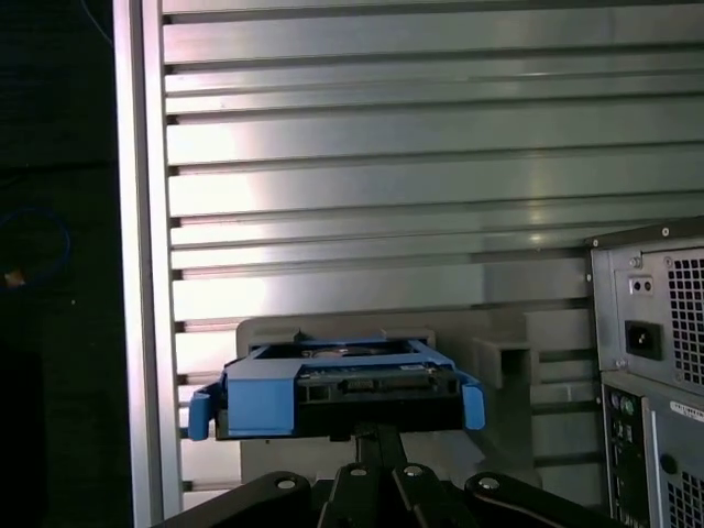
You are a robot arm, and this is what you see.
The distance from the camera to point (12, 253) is 113 centimeters.
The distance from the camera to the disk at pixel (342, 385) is 18 centimeters.
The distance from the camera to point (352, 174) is 34 centimeters.
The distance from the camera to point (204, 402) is 16 centimeters.
